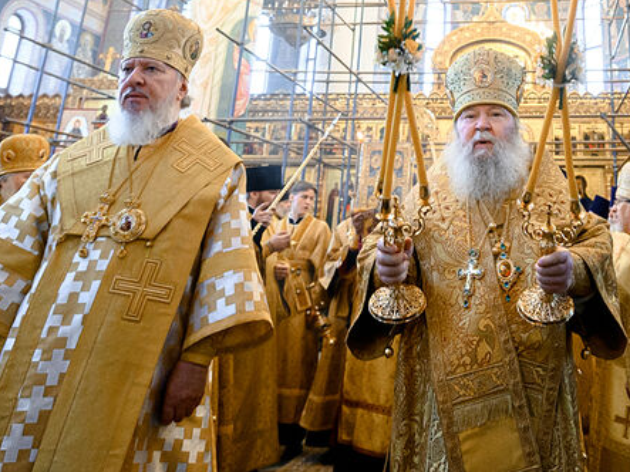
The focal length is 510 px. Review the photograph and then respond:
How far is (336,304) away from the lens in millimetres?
2437

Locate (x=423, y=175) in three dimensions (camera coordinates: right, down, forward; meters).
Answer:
(0.36, -0.19, 1.60)

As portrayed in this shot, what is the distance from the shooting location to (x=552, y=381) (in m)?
1.76

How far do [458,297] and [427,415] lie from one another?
0.43m

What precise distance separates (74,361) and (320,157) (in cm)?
696

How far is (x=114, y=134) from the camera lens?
7.40 feet

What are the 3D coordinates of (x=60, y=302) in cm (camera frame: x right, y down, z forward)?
(-79, 20, 200)

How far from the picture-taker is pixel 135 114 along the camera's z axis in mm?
2238

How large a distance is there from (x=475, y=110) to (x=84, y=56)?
21352mm

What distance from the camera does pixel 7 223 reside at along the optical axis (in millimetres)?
2260

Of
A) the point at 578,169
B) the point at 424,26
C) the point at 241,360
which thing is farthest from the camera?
the point at 424,26

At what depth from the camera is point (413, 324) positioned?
1977mm

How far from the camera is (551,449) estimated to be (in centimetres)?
173

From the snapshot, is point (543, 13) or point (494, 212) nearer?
point (494, 212)

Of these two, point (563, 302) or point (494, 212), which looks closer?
point (563, 302)

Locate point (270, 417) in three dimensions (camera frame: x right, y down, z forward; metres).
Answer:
(-0.24, 1.27, 3.99)

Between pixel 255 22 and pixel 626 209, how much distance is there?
970cm

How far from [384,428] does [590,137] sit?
7711 millimetres

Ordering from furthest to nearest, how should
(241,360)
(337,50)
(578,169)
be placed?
(337,50)
(578,169)
(241,360)

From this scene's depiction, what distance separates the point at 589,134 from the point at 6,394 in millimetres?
9572

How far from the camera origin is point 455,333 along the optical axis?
5.94ft

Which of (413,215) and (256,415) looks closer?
(413,215)

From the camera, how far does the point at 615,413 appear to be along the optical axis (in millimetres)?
2759
